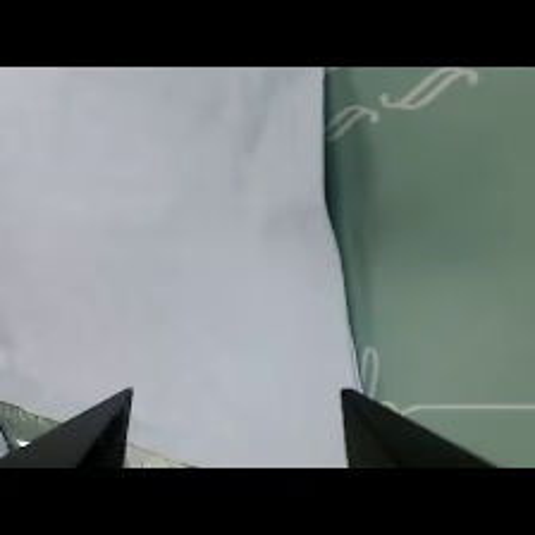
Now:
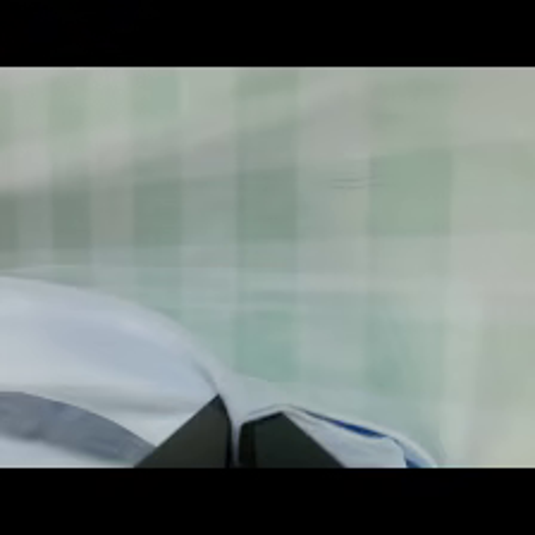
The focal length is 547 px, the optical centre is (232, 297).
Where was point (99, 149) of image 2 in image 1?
out of view
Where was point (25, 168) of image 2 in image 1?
out of view
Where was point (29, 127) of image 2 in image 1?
out of view
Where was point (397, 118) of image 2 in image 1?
out of view
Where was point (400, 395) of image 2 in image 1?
out of view
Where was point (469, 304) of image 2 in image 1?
out of view
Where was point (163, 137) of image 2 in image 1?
out of view
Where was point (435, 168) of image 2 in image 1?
out of view
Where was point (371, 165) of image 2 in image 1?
out of view
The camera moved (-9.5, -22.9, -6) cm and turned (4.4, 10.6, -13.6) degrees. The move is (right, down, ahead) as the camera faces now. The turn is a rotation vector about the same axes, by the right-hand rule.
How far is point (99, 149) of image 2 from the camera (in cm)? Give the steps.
Match in image 1: out of view, so can't triangulate
Depth by eye ~ 37.2 cm
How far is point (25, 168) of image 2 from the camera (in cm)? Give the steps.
Match in image 1: out of view, so can't triangulate
Depth by eye ~ 41.2 cm
